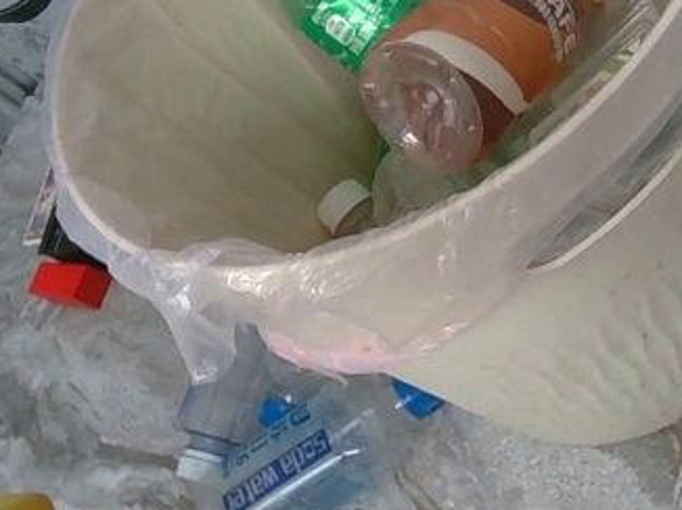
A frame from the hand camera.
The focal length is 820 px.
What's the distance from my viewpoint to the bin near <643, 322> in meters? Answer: Approximately 0.305 meters.
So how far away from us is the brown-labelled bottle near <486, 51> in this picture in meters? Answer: Approximately 0.281 meters.
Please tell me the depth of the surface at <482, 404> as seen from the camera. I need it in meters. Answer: Approximately 0.367 meters.
